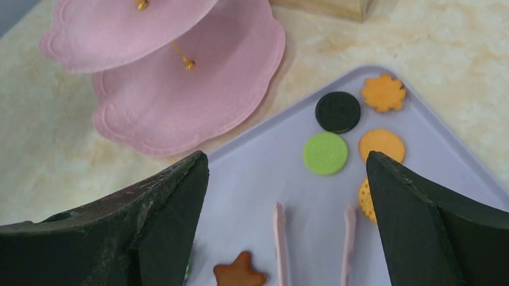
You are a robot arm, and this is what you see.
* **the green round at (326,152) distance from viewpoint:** 308mm
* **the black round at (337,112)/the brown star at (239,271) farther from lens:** the black round
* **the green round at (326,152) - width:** 45mm
